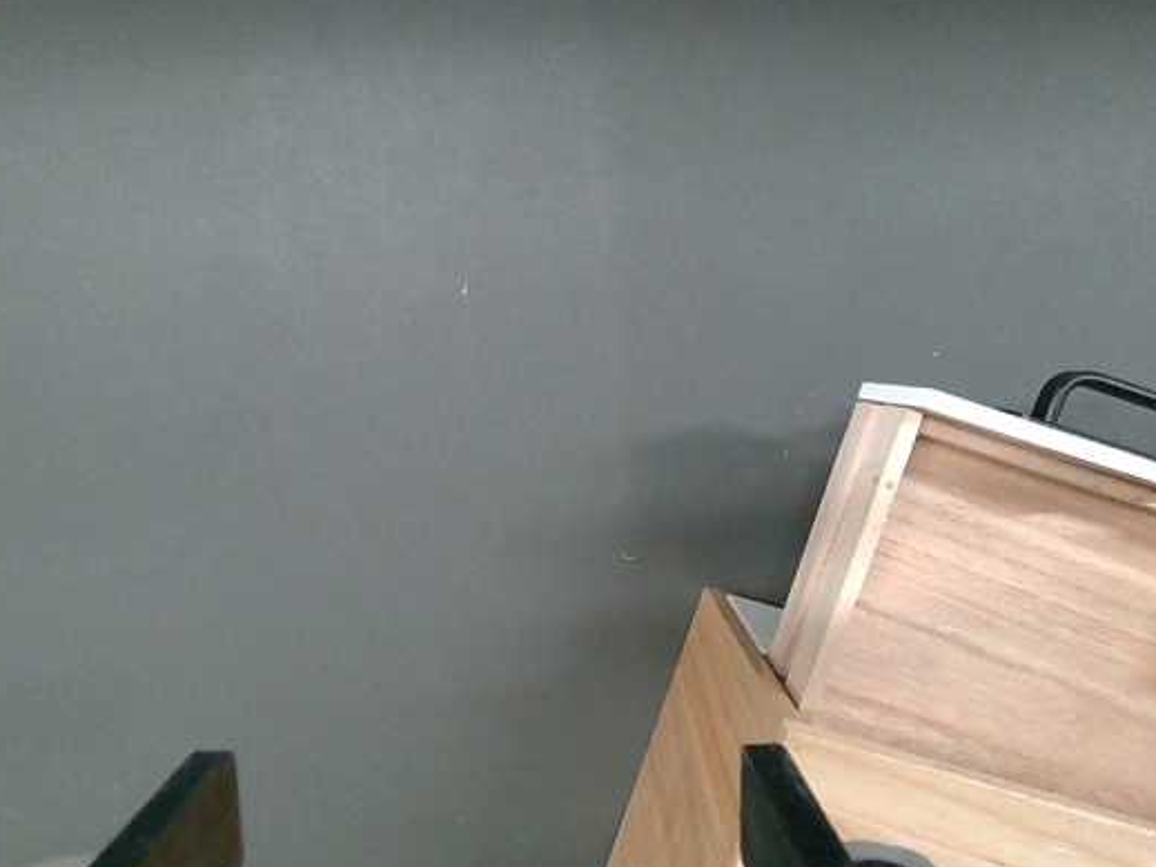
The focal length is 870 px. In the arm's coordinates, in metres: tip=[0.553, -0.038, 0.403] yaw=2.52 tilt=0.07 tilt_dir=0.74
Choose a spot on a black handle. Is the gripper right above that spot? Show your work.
Black handle: at (1063, 384)
Spot straight below the gripper: (541, 475)
Error right in the picture ≈ 0.254 m
Error up in the picture ≈ 0.064 m
Picture right, in the arm's axes = (cos(yaw), sin(yaw)) = (cos(2.52), sin(2.52)) = (-0.813, 0.582)
Picture up, in the arm's axes = (-sin(yaw), cos(yaw)) = (-0.582, -0.813)
Move = error right · picture right + error up · picture up = 0.254 · (-0.813, 0.582) + 0.064 · (-0.582, -0.813) = (-0.244, 0.096) m
New position = tip + move = (0.553, -0.038) + (-0.244, 0.096) = (0.309, 0.058) m
Length of the move = √((-0.244)² + 0.096²) = 0.262 m
Lined up (within 0.02 m)? 0.262 ≥ 0.02, so no
